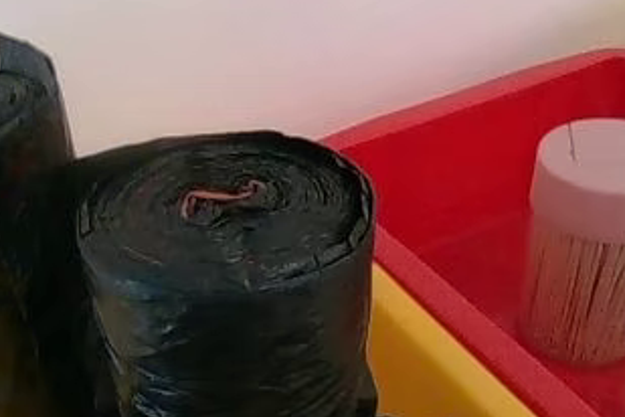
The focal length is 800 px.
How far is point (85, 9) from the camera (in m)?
0.322
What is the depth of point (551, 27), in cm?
42.7
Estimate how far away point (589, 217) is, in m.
0.282
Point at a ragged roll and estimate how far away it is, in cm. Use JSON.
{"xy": [223, 245], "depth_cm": 12.7}
